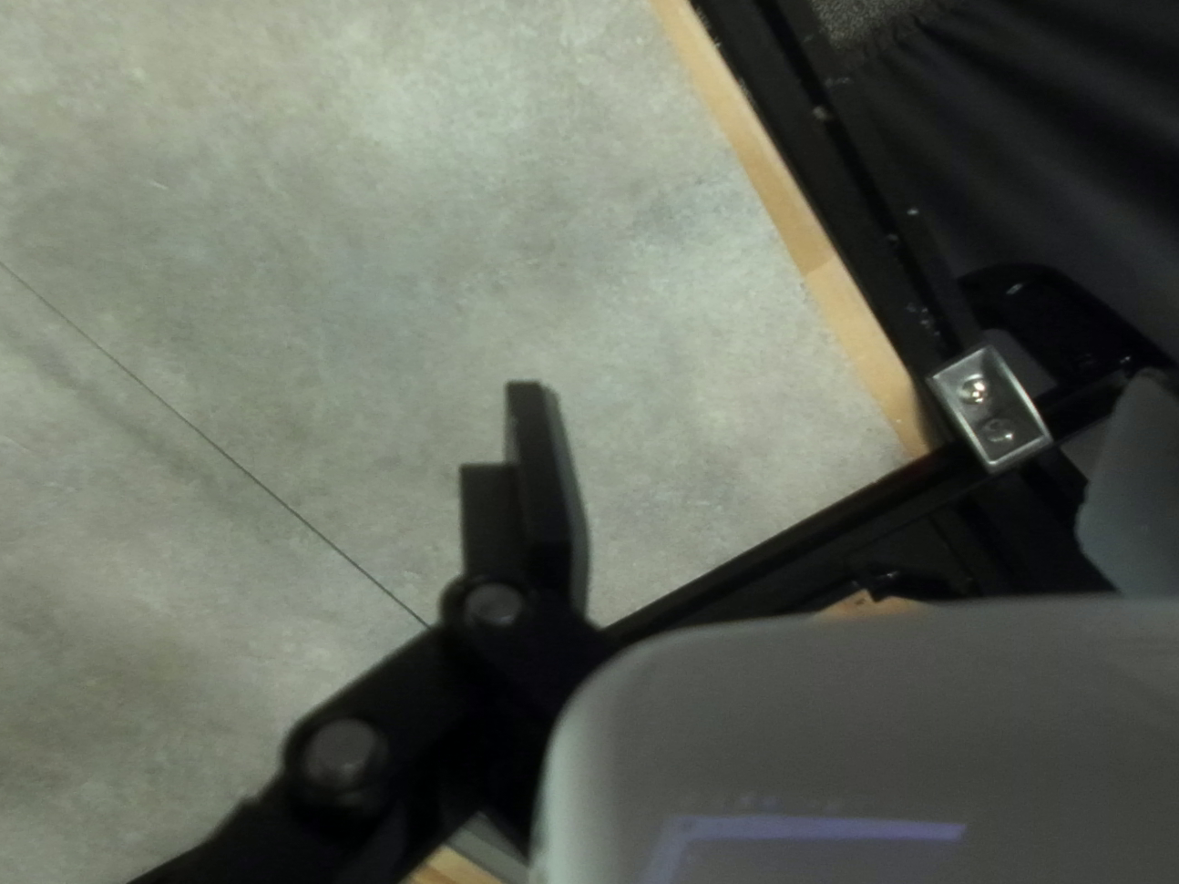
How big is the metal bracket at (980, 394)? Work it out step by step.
True size ~ 3.4 cm
Edge pixels: (957, 358), (1022, 459)
Size in pixels = sqrt((1022 - 957)**2 + (459 - 358)**2) = 120 px
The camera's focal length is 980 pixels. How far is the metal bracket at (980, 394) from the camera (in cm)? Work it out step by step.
Distance = focal length * true size / size in pixels = 980 * 3.4 / 120 = 27.8 cm
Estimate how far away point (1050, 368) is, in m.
0.30
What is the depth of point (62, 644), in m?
0.33
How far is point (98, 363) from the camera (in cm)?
26.8
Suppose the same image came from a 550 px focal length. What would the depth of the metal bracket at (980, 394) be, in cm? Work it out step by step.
Distance = focal length * true size / size in pixels = 550 * 3.4 / 120 = 15.6 cm
